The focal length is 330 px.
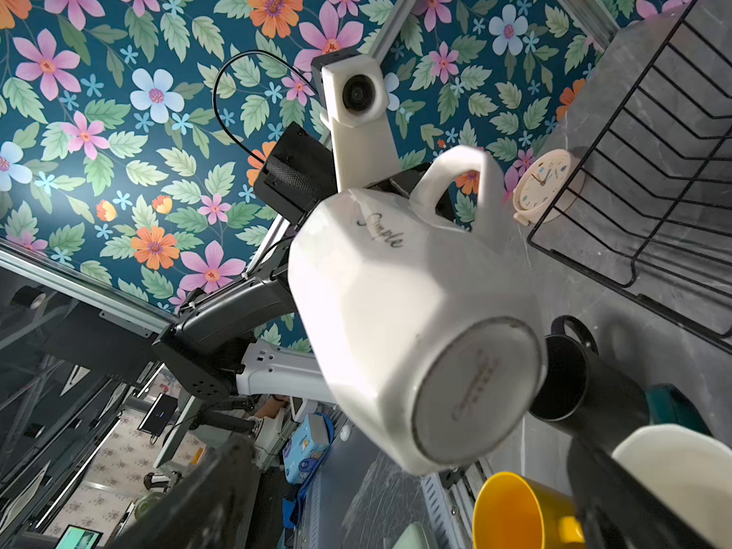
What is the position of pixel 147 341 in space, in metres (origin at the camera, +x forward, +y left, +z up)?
(0.917, 0.546, -0.157)

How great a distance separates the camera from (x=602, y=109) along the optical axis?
538 millimetres

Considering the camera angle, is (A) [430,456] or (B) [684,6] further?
(B) [684,6]

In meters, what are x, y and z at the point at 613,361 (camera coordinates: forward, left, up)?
(0.342, -0.281, -0.092)

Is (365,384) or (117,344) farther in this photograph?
(117,344)

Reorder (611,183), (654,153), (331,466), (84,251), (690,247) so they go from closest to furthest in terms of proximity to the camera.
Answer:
(690,247) → (654,153) → (611,183) → (84,251) → (331,466)

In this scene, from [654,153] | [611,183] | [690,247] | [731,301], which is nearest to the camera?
[731,301]

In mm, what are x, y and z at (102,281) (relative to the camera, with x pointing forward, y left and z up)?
(765, 545, -11)

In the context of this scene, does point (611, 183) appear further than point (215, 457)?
Yes

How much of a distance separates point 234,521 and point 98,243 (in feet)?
2.717

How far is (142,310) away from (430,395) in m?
0.835

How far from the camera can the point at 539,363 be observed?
0.323 ft

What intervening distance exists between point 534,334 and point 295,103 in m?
0.701

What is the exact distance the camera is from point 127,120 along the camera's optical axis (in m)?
0.672

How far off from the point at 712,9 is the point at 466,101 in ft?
1.327

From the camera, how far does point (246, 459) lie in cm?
10.1

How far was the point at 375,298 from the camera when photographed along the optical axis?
9.6 cm

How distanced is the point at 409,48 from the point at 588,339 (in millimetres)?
612

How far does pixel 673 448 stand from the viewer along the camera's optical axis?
0.627ft

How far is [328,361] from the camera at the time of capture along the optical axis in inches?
4.32

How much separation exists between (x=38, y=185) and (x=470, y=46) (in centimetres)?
88.7

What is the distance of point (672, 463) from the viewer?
7.60 inches

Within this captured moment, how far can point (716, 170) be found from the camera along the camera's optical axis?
32.0 centimetres
